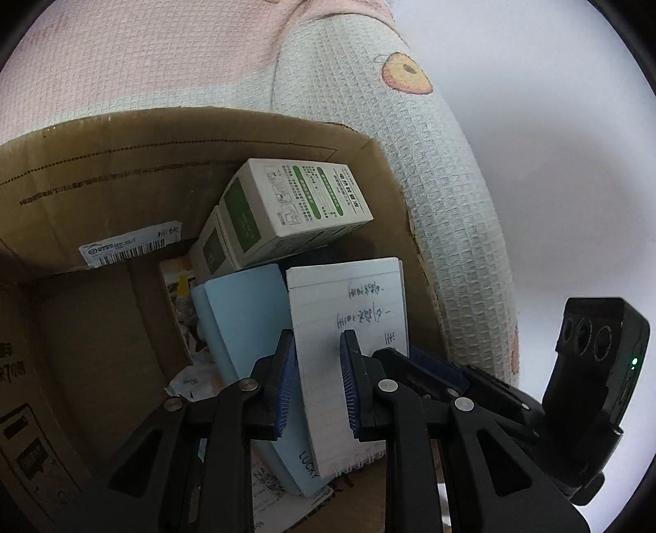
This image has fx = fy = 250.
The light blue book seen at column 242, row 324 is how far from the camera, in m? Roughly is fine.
I'd estimate 0.13 m.
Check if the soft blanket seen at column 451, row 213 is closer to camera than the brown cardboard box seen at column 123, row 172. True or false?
false
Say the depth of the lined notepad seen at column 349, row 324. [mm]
It's about 132 mm away.
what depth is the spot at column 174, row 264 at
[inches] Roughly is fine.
Depth: 8 in.
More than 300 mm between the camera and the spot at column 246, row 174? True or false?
false
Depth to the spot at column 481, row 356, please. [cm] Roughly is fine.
Depth: 19 cm.
